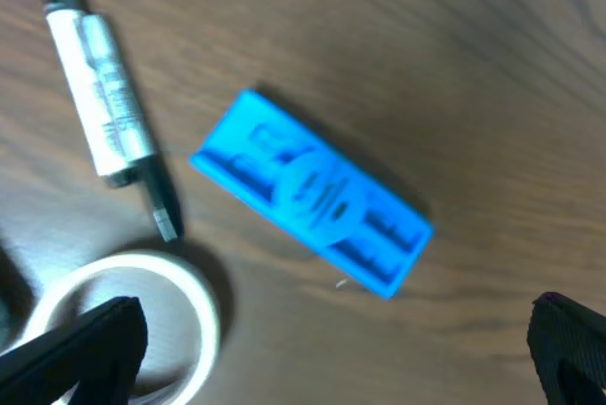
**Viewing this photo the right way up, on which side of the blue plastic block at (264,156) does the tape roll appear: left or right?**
Left.

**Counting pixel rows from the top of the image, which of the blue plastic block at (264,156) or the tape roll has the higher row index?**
The tape roll.

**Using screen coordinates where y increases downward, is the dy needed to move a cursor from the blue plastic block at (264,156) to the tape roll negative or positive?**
Positive.

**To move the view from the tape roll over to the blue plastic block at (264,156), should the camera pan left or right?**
Right.

